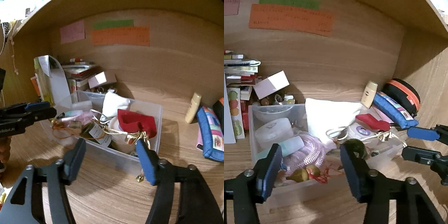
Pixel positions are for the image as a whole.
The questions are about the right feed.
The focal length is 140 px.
Check if the round white tub at (274, 130) is closer to camera than the white box at (271, 83). True or false?
Answer: True
What's the 3D distance pixel (392, 33) to the pink coil at (309, 153)? In cm, please.
Answer: 48.5
Pick the farther one: pixel (283, 174) or the pink coil at (309, 153).
Answer: pink coil at (309, 153)
